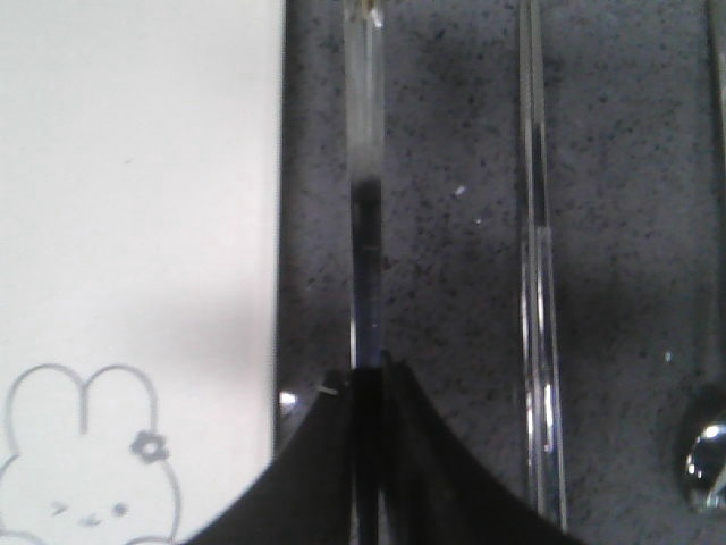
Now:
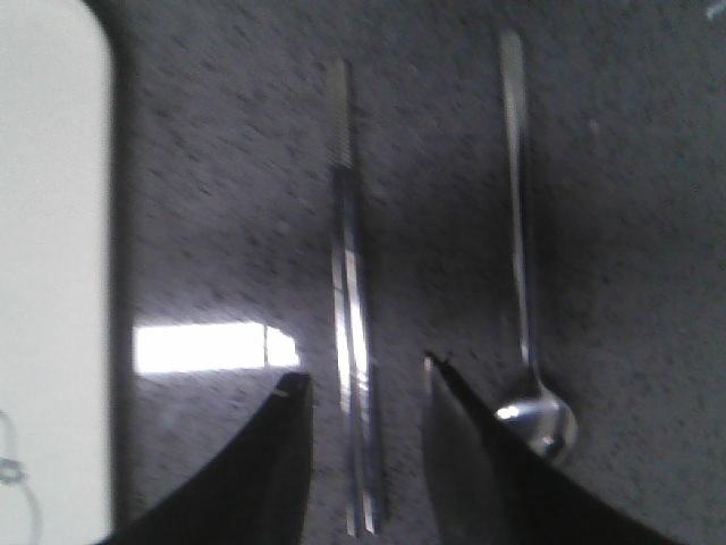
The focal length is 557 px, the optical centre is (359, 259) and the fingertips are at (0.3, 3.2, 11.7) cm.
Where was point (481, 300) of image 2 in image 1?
[679, 295]
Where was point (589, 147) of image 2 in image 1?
out of view
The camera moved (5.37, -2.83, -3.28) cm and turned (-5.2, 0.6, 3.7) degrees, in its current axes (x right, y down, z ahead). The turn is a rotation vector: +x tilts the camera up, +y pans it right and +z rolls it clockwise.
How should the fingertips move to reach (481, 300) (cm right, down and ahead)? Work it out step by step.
In image 1: (679, 295)
Lens distortion: small
Corrected for the turn = (679, 295) rotated by (5.2, -0.6, -3.7) degrees = (671, 224)
Parallax in x = 671 − 481 = 190 px
Pixels from centre = 671 − 359 = 312 px
Depth = (focal length × move right − pixels from centre × move ahead) ÷ parallax = (557 × 5.37 − 312 × (-3.28)) ÷ 190 = (2991.09 − (-1023.36)) ÷ 190 = 4014.45 ÷ 190 = 21.1 cm
Right of the camera = (x − centre x) × depth ÷ focal length = (481 − 359) × 21.1 ÷ 557 = 4.6 cm
Down from the camera = (y − centre y) × depth ÷ focal length = (300 − 259) × 21.1 ÷ 557 = 1.6 cm
From the fingertips = (right, down, depth) − fingertips = (4.6, 1.6, 21.1) − (0.3, 3.2, 11.7) = (4.3, -1.6, 9.4) cm
Between the fingers? no
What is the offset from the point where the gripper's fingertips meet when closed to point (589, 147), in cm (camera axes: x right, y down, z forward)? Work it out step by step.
In image 1: out of view, so can't triangulate
Estimated depth ≈ 21.3 cm
Right of the camera = (x − centre x) × depth ÷ focal length = (589 − 359) × 21.3 ÷ 557 = 8.8 cm
Down from the camera = (y − centre y) × depth ÷ focal length = (147 − 259) × 21.3 ÷ 557 = -4.3 cm
From the fingertips = (right, down, depth) − fingertips = (8.8, -4.3, 21.3) − (0.3, 3.2, 11.7) = (8.5, -7.5, 9.6) cm
Between the fingers? no
